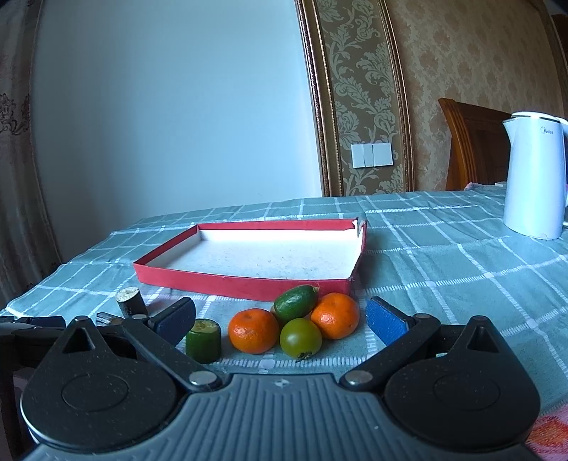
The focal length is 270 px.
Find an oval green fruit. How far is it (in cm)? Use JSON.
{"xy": [295, 302], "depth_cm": 23.0}
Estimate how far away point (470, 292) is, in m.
0.249
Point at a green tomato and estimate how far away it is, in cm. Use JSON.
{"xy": [301, 338], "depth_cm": 20.4}
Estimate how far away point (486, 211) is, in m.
0.491
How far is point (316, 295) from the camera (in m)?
0.231
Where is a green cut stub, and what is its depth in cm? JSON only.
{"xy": [203, 340], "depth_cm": 21.4}
